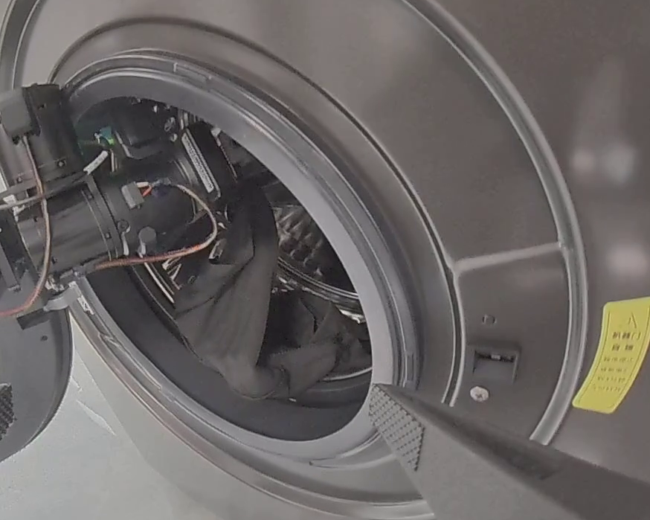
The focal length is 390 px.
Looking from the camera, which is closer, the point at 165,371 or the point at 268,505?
the point at 165,371

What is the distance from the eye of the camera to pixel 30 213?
16.3 cm

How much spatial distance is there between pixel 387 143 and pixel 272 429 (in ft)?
0.930

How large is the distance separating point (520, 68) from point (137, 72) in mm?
147

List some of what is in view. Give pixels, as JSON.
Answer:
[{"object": "dark garment", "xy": [235, 309]}]

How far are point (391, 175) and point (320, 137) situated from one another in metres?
0.028

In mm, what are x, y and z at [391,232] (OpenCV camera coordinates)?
(25, -10, 149)

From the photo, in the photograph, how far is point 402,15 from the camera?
94mm

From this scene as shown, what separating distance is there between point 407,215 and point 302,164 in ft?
0.141

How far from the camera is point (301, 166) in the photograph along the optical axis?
0.483ft

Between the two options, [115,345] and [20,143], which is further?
[115,345]

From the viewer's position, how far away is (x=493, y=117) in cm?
10.3

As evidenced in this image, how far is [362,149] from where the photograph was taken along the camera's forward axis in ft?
0.428

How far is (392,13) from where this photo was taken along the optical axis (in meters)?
0.094

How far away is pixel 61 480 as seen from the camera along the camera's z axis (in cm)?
59.6

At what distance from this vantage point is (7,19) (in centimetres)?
14.6

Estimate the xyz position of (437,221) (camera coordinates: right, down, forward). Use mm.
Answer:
(39, -12, 136)
